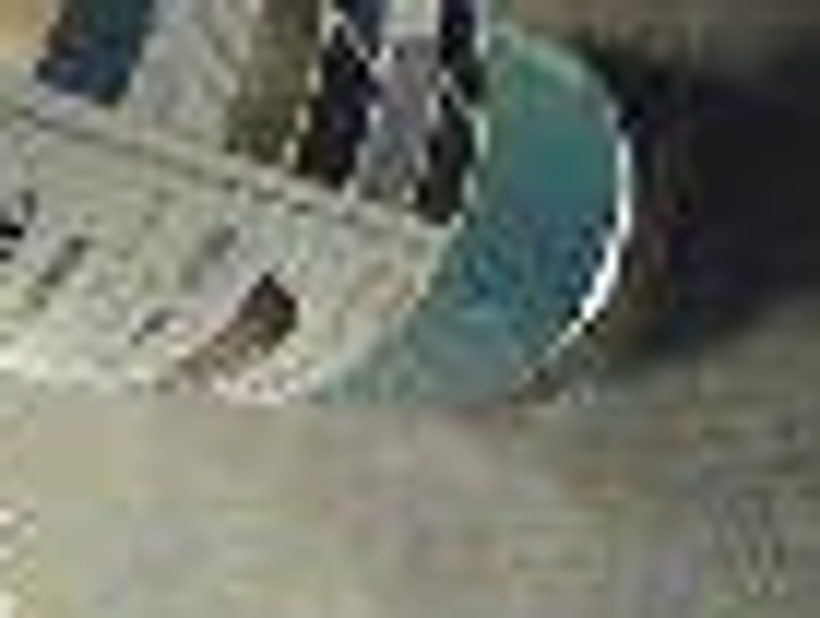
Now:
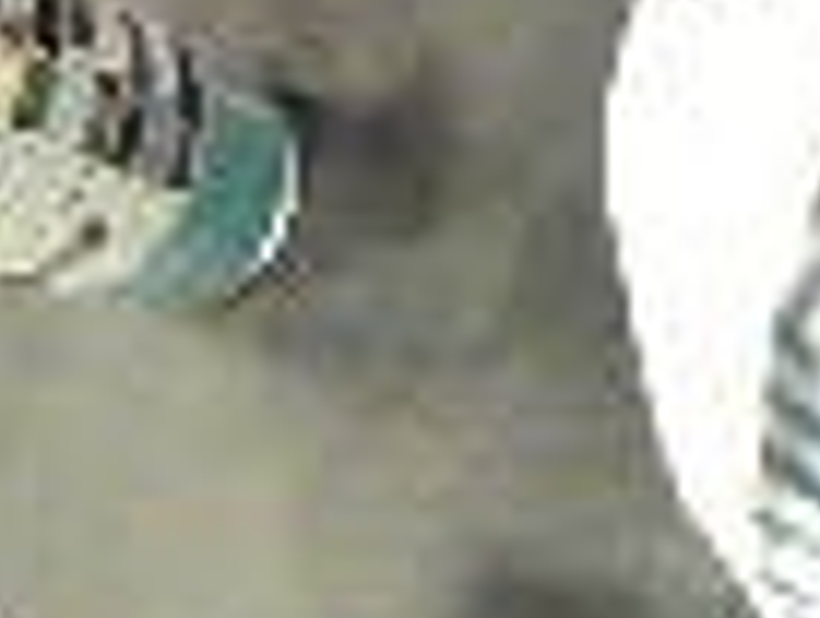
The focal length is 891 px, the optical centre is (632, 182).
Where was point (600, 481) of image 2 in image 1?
out of view
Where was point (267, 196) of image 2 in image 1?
[588, 217]
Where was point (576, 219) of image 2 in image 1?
out of view
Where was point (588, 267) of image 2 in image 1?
out of view
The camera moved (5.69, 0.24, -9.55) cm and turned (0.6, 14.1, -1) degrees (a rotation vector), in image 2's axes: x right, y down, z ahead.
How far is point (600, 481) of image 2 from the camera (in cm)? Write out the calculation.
Same point in image 1: out of view, so can't triangulate
Depth by eye ≈ 19.6 cm
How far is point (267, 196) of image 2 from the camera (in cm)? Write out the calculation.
Same point in image 1: (588, 217)
Lens distortion: too large to triangulate
Depth by eye ≈ 22.1 cm
